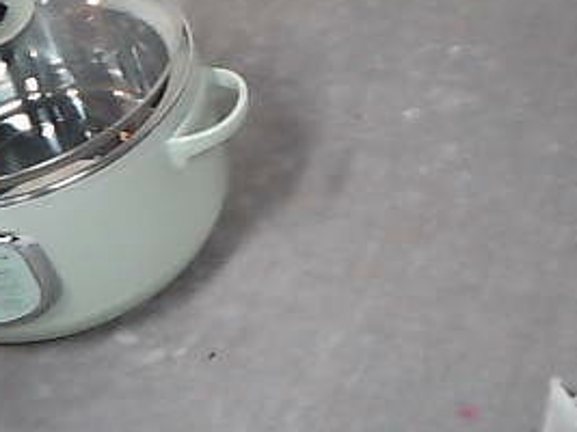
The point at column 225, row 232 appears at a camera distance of 66.6 cm.
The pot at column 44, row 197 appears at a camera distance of 52.0 cm.
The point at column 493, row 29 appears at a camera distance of 78.4 cm.
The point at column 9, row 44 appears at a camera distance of 63.9 cm.
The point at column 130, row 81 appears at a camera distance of 65.4 cm.
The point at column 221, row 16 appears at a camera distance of 84.2 cm.
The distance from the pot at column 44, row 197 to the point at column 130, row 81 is 15.9 cm.
